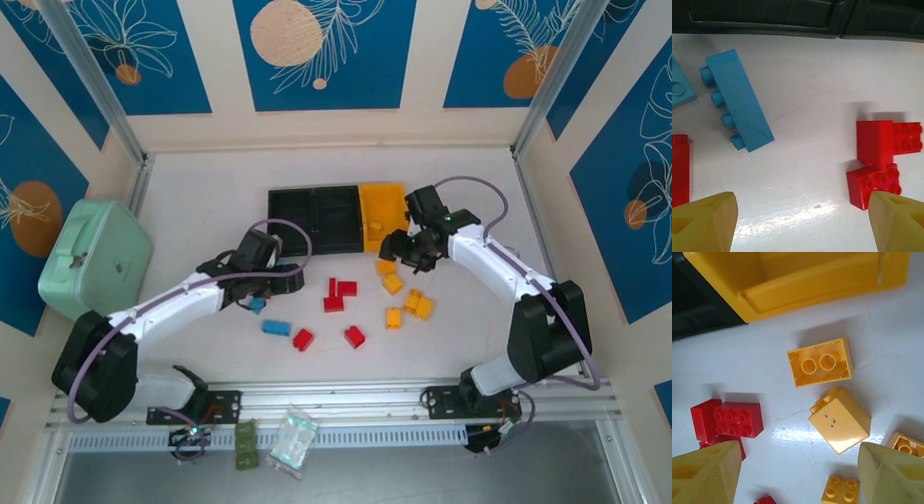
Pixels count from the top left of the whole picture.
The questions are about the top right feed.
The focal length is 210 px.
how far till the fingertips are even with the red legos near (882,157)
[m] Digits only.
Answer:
0.078
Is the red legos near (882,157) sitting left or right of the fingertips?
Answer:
right
